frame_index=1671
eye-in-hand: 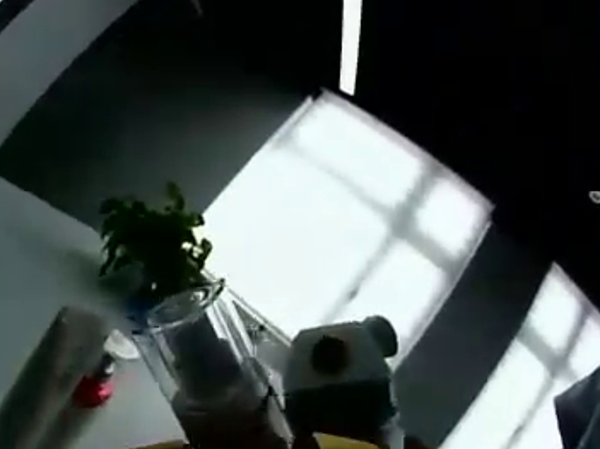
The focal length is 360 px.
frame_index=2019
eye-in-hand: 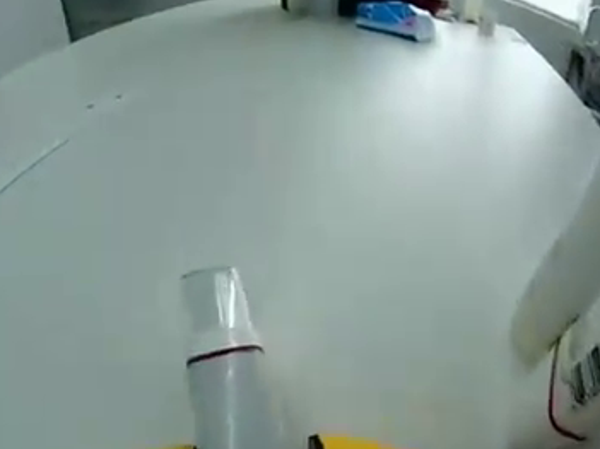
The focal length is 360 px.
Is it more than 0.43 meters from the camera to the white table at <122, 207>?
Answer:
No
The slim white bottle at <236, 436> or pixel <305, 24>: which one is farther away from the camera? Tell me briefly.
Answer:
I think pixel <305, 24>.
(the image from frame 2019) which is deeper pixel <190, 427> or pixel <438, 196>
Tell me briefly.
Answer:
Farther: pixel <438, 196>
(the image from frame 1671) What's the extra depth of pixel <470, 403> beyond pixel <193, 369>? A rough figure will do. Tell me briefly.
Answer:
Estimated 2.1 meters.
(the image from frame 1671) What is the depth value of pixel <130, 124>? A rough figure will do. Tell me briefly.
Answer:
About 2.8 meters.
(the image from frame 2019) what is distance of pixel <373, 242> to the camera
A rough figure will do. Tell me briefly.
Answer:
Roughly 0.2 meters from the viewpoint.
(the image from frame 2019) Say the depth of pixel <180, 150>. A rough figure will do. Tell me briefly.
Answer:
Somewhere near 0.3 meters.
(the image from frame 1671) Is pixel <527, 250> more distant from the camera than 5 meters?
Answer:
No
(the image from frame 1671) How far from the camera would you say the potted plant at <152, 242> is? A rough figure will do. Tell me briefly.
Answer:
1.0 meters.
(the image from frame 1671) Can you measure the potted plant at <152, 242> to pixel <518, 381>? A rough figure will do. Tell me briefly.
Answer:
About 2.7 meters apart.
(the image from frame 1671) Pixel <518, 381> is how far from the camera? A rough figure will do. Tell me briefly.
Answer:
2.2 meters from the camera.
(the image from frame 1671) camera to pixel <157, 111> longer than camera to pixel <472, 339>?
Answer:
Yes
